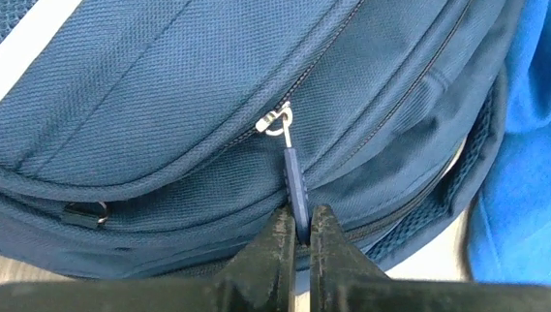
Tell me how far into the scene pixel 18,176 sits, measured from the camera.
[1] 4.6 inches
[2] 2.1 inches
1
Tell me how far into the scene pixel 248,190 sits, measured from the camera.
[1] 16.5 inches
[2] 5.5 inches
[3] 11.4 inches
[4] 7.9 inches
2
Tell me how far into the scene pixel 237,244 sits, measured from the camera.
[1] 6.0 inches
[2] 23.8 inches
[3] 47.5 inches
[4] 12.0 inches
1
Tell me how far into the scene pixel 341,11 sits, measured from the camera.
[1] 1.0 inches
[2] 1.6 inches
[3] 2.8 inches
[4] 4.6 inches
4
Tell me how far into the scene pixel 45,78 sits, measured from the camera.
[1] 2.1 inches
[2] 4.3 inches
2
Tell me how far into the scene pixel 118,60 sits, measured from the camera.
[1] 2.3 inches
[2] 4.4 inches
2
